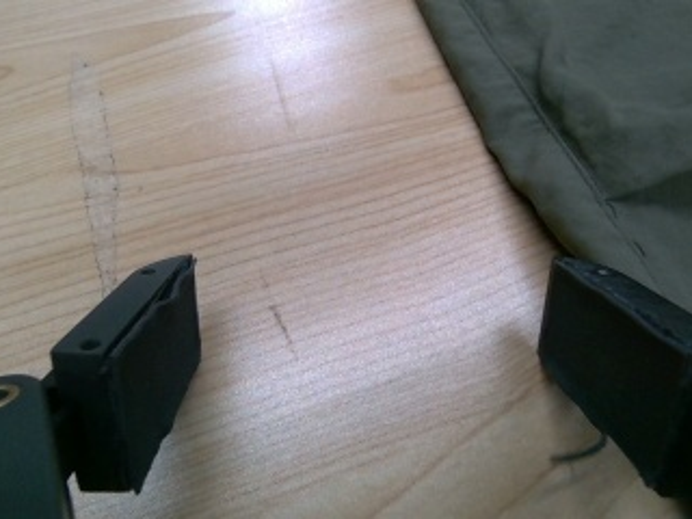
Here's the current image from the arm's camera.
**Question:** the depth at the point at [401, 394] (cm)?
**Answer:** 10.0 cm

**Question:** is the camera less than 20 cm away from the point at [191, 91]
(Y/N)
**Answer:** Y

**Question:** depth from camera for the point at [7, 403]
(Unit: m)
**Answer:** 0.057 m

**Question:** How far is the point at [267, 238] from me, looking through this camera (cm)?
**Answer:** 11.7 cm

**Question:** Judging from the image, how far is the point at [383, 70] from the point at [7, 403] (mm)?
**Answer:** 131 mm

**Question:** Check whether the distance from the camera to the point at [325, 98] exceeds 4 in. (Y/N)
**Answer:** Y

